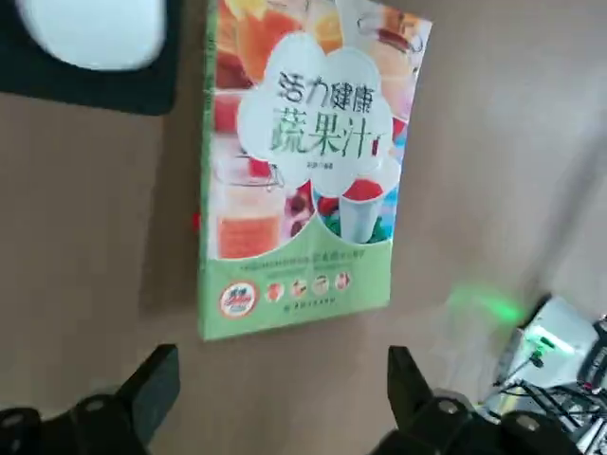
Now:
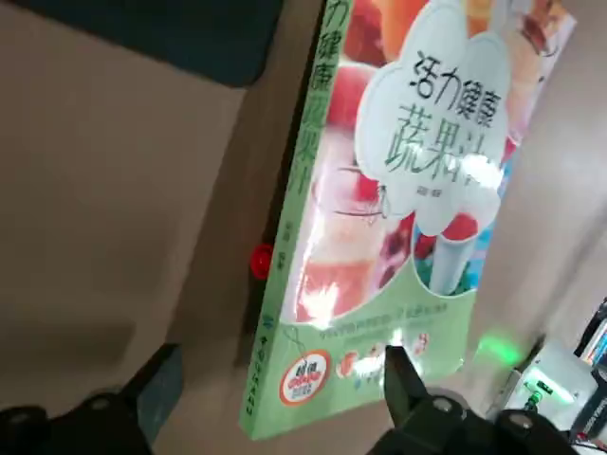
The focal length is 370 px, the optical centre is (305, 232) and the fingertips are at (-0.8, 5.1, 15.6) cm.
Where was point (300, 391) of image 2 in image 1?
[236, 309]
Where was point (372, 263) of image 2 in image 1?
[278, 219]
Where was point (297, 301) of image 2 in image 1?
[217, 245]
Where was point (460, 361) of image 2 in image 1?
[387, 297]
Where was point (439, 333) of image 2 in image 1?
[360, 273]
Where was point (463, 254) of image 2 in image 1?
[371, 211]
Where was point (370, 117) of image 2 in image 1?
[248, 121]
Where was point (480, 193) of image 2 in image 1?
[376, 163]
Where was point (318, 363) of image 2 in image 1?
[247, 289]
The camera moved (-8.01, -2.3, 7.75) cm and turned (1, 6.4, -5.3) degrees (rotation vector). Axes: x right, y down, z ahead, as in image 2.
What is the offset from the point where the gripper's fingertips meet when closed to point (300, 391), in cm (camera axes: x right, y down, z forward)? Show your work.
Match in image 1: (236, 309)
Lens distortion: small
With the camera's turn undone = (236, 309) rotated by (-1, -6.4, 5.3) degrees = (184, 309)
Disparity in x = 184 - 300 = -116 px
Pixels from centre = 184 - 305 = -121 px
Depth = (focal length * move right - pixels from centre * move ahead) / disparity = (370 * (-8.01) - (-121) * 7.75) / (-116) = (-2963.7 - (-937.75)) / (-116) = -2025.95 / (-116) = 17.5 cm
Right of the camera = (x - centre x) * depth / focal length = (300 - 305) * 17.5 / 370 = -0.2 cm
Down from the camera = (y - centre y) * depth / focal length = (391 - 232) * 17.5 / 370 = 7.5 cm
From the fingertips = (right, down, depth) - fingertips = (-0.2, 7.5, 17.5) - (-0.8, 5.1, 15.6) = (0.6, 2.4, 1.9) cm
Between the fingers? no
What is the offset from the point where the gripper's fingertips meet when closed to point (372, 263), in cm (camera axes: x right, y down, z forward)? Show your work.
Match in image 1: (278, 219)
Lens distortion: small
With the camera's turn undone = (278, 219) rotated by (-1, -6.4, 5.3) degrees = (237, 221)
Disparity in x = 237 - 372 = -135 px
Pixels from centre = 237 - 305 = -68 px
Depth = (focal length * move right - pixels from centre * move ahead) / disparity = (370 * (-8.01) - (-68) * 7.75) / (-135) = (-2963.7 - (-527)) / (-135) = -2436.7 / (-135) = 18.0 cm
Right of the camera = (x - centre x) * depth / focal length = (372 - 305) * 18.0 / 370 = 3.3 cm
Down from the camera = (y - centre y) * depth / focal length = (263 - 232) * 18.0 / 370 = 1.5 cm
From the fingertips = (right, down, depth) - fingertips = (3.3, 1.5, 18.0) - (-0.8, 5.1, 15.6) = (4.1, -3.6, 2.4) cm
Between the fingers? no
